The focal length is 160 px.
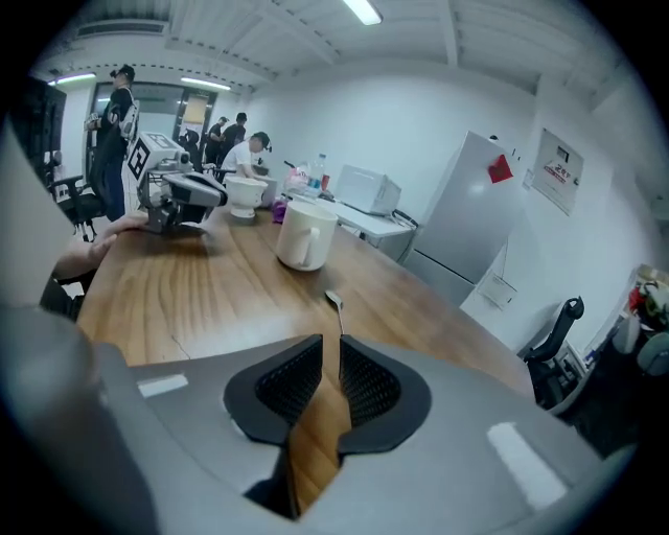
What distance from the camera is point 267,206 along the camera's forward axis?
0.475 m

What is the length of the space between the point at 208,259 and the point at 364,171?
884 millimetres

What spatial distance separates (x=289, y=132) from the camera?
194.7 centimetres

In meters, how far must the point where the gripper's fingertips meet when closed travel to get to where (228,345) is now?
0.086

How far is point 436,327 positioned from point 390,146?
5.537ft

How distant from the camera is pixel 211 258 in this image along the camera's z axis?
0.195 meters

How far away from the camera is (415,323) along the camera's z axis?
218 mm

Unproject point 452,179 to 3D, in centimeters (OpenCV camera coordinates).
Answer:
(64.5, -46.6, 68.3)

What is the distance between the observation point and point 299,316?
0.558 ft

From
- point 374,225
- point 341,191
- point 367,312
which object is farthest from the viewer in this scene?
point 341,191

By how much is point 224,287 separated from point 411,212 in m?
1.540

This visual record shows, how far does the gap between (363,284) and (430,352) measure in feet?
0.482

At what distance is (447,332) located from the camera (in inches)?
8.58

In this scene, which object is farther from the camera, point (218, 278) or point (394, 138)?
point (394, 138)

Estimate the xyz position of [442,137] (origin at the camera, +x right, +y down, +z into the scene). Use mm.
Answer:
(956, -1120, 1000)

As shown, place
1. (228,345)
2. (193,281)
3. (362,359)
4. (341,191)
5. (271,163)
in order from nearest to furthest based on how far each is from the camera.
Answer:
(362,359) → (228,345) → (193,281) → (341,191) → (271,163)

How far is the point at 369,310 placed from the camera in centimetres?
21.5

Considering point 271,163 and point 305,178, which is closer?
point 305,178

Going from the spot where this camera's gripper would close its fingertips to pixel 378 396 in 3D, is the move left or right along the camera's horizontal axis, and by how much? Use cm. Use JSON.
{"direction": "right", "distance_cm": 3.0}

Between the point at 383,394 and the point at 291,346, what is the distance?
0.060 metres

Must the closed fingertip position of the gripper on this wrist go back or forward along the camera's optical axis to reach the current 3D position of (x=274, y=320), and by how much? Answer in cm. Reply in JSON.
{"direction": "forward", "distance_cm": 4.8}

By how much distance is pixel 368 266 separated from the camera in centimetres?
34.0

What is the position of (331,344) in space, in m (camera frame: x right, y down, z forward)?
(-0.002, 0.082, 0.152)

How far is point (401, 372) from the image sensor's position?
0.062 meters

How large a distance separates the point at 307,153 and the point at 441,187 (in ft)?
5.817

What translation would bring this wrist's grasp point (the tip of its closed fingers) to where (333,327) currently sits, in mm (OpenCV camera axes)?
(7, 19, 66)

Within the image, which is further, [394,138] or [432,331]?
[394,138]
